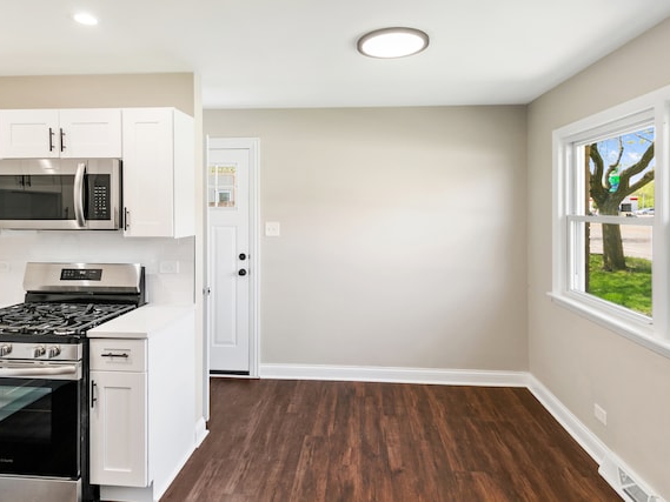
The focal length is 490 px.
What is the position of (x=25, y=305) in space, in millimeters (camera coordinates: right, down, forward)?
(-1933, 338, 2996)

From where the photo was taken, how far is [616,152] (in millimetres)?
2999

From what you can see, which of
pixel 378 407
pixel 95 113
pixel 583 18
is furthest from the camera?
pixel 378 407

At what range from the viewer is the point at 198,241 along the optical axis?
3.16m

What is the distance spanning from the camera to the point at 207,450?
300 cm

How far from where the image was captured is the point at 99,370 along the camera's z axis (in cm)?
236

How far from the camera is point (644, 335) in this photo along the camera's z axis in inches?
97.3

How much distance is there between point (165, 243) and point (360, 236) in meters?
1.76

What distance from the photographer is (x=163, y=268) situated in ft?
10.2

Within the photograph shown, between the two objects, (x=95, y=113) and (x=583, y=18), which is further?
(x=95, y=113)

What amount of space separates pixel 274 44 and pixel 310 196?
1.76 metres

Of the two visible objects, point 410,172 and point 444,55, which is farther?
point 410,172

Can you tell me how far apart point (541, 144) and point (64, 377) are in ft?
11.9

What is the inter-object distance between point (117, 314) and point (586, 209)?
10.2 feet

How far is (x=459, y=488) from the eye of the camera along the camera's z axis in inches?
103

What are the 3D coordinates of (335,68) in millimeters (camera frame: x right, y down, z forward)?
(-1, -1171, 3120)

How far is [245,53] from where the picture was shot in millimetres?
2802

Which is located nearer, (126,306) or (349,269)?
(126,306)

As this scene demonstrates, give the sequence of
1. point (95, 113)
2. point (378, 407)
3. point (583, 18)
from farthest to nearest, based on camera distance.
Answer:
point (378, 407), point (95, 113), point (583, 18)

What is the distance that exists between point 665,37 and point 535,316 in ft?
7.66

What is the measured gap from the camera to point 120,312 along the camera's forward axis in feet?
9.11

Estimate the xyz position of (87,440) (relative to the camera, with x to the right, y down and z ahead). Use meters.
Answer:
(-1.21, 0.93, 2.36)

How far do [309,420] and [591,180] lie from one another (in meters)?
2.56
